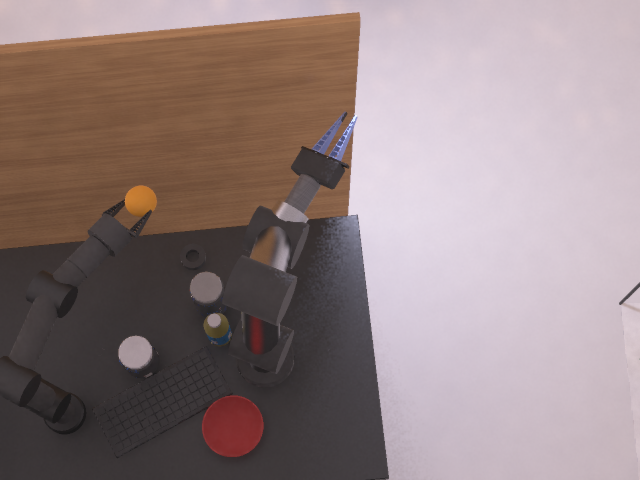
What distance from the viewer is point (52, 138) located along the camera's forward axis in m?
2.560

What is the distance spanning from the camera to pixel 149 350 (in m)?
2.469

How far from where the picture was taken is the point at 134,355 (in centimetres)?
246.6

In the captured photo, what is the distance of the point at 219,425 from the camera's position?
2.516 m

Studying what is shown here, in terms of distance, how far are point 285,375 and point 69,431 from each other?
1.671 ft

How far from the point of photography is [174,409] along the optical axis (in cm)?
251.5

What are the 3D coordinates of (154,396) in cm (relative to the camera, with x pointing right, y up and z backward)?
(-38.5, -36.4, -252.7)

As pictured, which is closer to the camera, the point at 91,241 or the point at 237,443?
the point at 91,241

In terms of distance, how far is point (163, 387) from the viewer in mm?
2531

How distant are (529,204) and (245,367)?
1288 mm

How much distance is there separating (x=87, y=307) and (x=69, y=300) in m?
0.382

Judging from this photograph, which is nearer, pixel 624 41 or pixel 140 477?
pixel 140 477

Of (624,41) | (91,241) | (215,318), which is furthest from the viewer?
(624,41)

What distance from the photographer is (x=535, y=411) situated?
3218 millimetres

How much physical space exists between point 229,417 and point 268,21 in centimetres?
92.2

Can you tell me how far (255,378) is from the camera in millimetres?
2518

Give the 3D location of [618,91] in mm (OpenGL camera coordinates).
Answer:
(972, 484, -3542)
